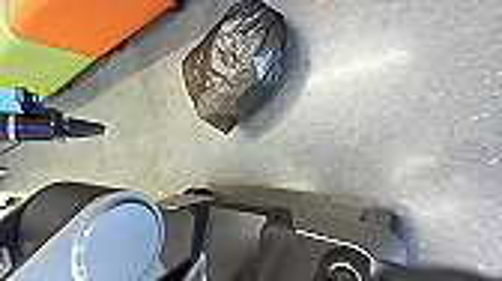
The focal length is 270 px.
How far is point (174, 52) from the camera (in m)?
1.14
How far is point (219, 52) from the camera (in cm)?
74.6
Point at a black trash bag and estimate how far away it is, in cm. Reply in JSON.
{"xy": [231, 67], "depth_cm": 72.9}
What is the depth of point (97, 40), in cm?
115.3
